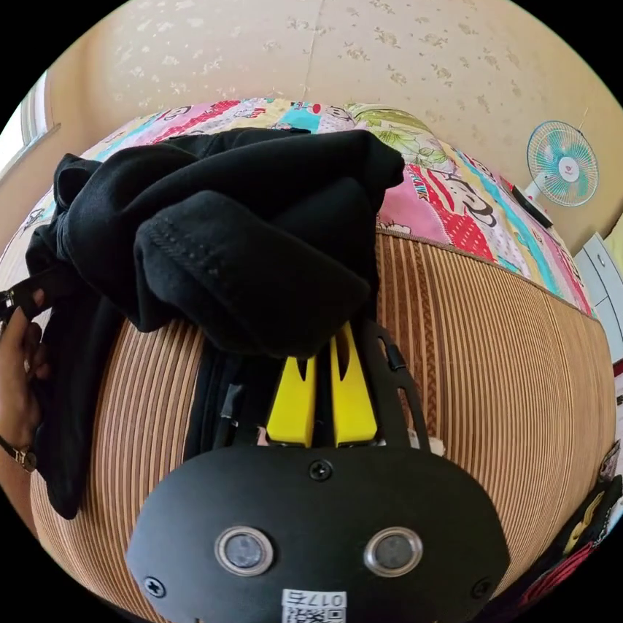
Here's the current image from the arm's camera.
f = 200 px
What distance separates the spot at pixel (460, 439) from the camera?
0.115 meters
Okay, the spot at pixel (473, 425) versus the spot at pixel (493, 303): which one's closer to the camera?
the spot at pixel (473, 425)
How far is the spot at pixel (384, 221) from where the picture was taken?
0.229 meters
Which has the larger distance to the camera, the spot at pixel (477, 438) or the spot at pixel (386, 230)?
the spot at pixel (386, 230)
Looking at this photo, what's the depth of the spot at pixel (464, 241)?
0.236 meters
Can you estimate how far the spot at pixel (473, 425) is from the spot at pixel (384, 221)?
0.236 meters
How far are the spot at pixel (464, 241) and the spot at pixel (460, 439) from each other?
0.258 meters
